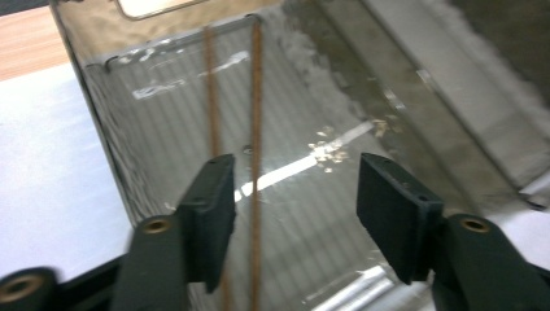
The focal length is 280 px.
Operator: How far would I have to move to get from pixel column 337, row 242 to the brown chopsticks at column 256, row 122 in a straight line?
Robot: Roughly 11.0 cm in a straight line.
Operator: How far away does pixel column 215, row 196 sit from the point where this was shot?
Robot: Around 7.4 cm.
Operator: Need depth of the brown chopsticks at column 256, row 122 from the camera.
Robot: I'd say 22.5 cm.
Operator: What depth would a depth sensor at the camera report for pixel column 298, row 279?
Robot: Roughly 19.2 cm from the viewpoint.
